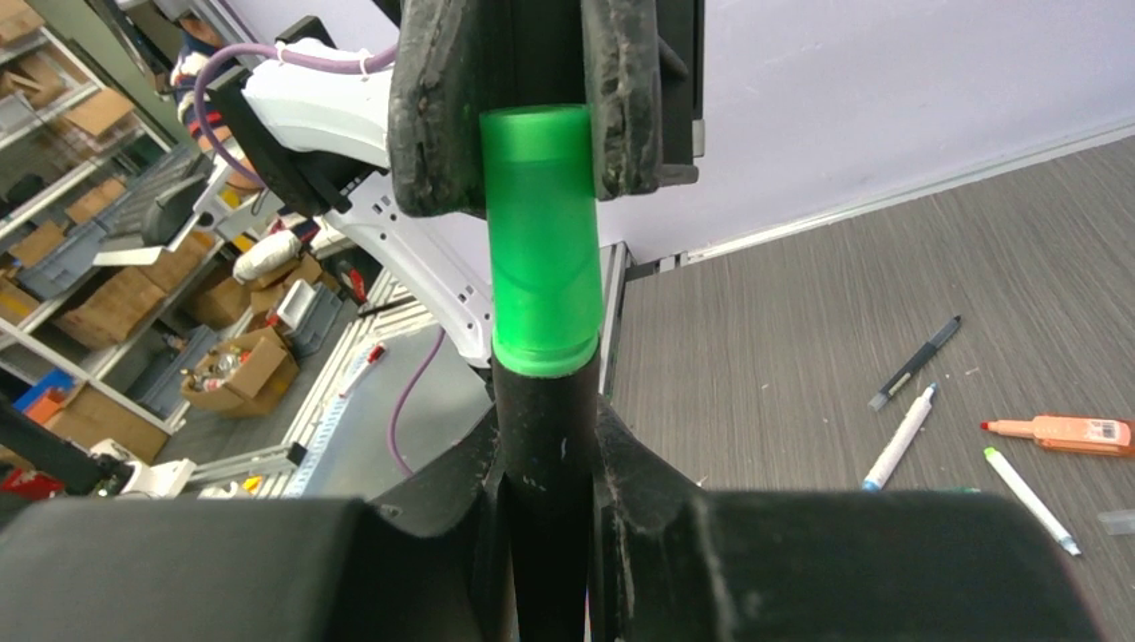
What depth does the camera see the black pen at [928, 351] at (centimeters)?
49
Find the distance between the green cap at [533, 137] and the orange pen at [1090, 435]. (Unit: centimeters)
49
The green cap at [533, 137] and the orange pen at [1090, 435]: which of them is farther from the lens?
orange pen
